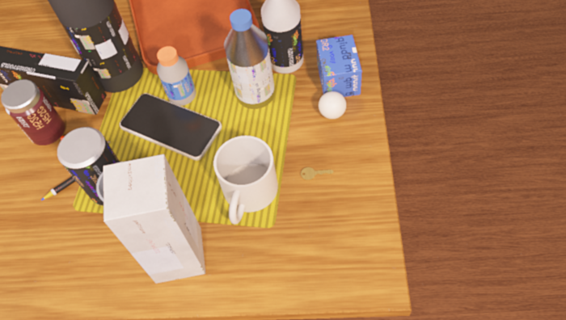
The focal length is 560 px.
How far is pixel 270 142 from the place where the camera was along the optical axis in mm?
875

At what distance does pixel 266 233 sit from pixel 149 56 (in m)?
0.402

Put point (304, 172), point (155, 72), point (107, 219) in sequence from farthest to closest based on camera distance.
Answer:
point (155, 72)
point (304, 172)
point (107, 219)

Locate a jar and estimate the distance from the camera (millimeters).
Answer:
(32, 112), 835 millimeters

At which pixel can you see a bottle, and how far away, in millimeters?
(249, 61), 811 millimeters

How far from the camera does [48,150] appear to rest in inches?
35.57

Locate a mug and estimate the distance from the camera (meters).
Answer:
[244, 170], 0.848 meters

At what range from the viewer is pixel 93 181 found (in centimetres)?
77.2

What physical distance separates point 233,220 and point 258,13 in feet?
1.446

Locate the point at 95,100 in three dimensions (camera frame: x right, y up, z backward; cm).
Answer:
(-31.1, 9.9, -92.2)

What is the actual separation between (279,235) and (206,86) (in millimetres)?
302

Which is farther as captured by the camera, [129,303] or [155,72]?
[155,72]

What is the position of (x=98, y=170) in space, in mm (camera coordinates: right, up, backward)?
(-252, -14, -758)

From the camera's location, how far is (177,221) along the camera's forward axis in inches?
25.11

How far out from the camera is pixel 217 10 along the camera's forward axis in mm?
1029

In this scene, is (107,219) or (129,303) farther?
(129,303)

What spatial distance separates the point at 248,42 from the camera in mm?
794

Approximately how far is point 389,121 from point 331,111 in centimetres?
89.0

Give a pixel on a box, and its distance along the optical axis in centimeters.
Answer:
(50, 76), 86.5 centimeters

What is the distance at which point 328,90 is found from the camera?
891 mm

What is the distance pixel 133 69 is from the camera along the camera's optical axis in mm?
936
